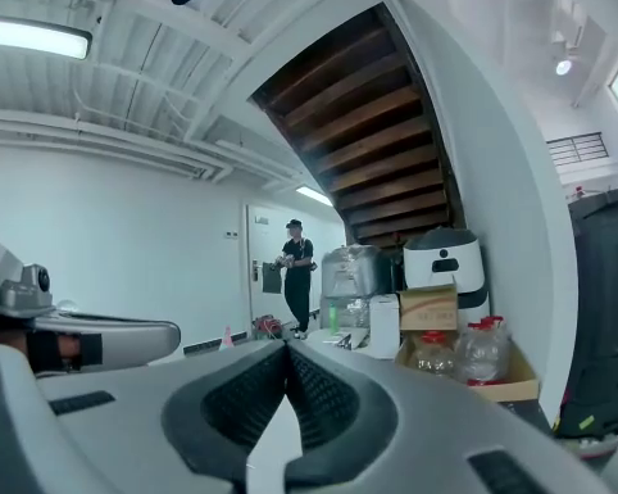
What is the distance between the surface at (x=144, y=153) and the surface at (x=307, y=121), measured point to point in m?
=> About 1.83 meters apart.
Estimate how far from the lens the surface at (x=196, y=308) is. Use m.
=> 2.07 meters.
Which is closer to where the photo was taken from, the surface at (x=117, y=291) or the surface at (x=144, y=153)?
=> The surface at (x=117, y=291), it seems.
